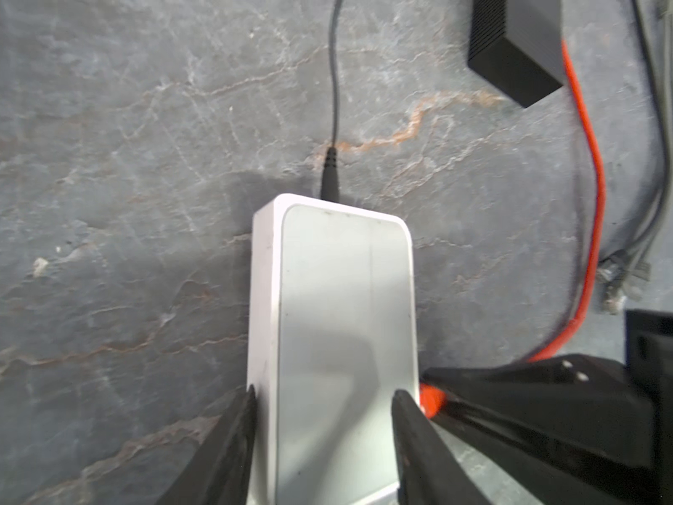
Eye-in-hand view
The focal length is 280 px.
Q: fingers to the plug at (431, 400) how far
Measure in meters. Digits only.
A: 0.074
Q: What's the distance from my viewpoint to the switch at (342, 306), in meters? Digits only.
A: 0.108
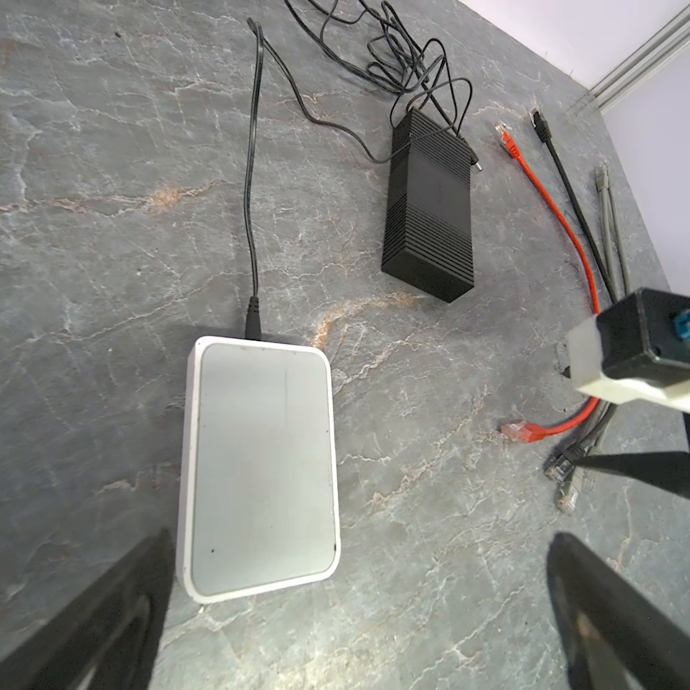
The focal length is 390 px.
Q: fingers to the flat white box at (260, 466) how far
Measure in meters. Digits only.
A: 0.093
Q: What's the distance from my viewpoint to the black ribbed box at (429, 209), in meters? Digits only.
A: 0.292
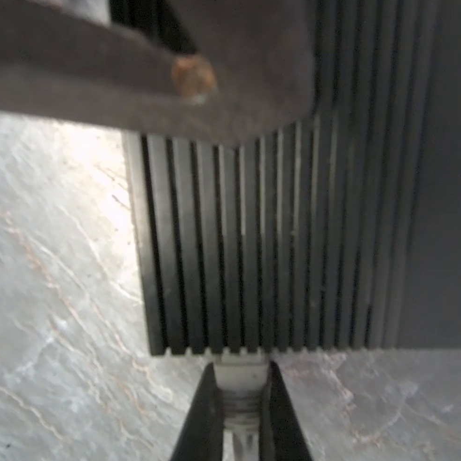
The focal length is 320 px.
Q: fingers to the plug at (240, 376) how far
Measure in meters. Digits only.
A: 0.016
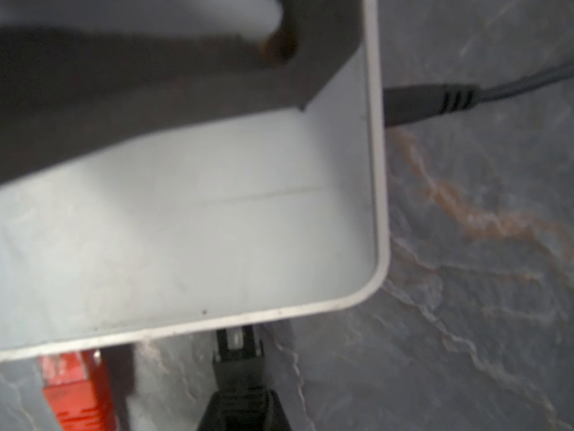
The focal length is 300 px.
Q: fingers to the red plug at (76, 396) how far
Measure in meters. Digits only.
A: 0.047
